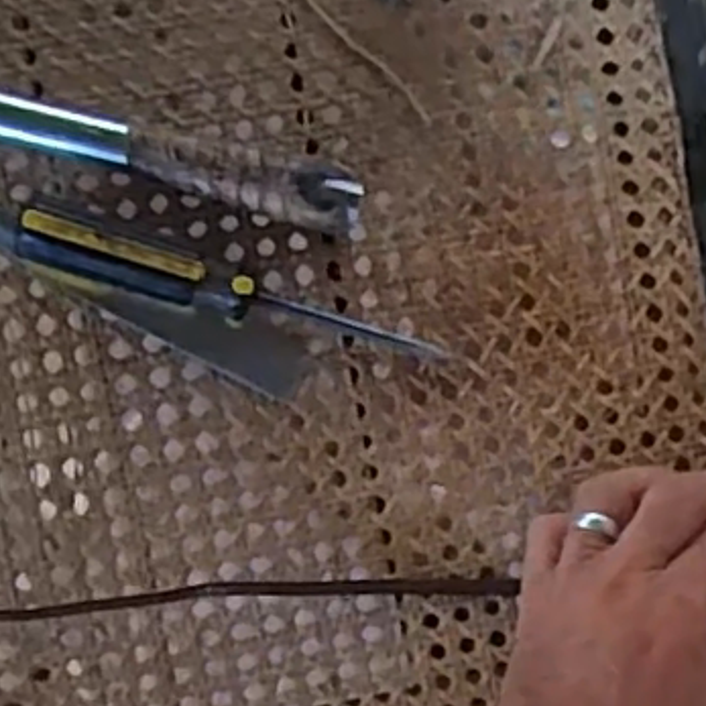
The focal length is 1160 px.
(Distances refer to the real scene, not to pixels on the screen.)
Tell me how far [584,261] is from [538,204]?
3.0cm

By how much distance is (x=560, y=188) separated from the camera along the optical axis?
1.548ft

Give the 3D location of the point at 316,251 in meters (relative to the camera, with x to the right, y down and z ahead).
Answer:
(-0.014, -0.039, 0.462)

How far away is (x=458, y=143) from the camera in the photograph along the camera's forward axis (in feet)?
1.54

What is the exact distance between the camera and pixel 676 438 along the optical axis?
467 millimetres

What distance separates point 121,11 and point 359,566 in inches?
9.14

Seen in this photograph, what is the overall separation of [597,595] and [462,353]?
113mm

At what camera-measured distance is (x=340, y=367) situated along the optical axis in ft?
1.51

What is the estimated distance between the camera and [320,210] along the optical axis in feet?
1.46

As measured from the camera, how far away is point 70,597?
17.58 inches

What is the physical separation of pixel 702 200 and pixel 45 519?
11.47 inches

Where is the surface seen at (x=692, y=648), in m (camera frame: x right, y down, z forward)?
(0.119, 0.103, 0.391)

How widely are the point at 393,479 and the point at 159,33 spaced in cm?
19.4

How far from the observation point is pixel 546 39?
47.6 cm

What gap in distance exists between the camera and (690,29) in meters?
0.48

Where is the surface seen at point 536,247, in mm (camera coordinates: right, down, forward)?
(74, -42, 468)

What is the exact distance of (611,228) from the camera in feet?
1.55

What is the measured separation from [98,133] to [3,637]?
7.63 inches
